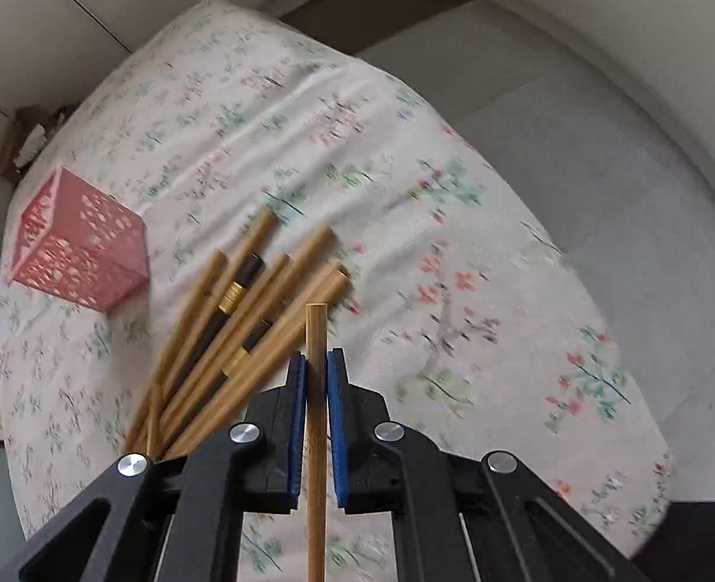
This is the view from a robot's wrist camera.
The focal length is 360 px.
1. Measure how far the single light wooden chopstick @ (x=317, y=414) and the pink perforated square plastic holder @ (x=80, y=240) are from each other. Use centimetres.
18.3 centimetres.
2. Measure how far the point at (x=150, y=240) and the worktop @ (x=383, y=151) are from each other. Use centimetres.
19.1 centimetres.
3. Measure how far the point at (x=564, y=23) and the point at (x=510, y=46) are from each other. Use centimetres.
13.6 centimetres.
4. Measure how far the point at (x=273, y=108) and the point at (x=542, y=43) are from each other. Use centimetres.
65.4 centimetres.
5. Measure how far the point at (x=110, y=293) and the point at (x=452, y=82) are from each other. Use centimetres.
64.3 centimetres.
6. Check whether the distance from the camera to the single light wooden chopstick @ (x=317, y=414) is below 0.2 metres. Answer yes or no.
Yes.
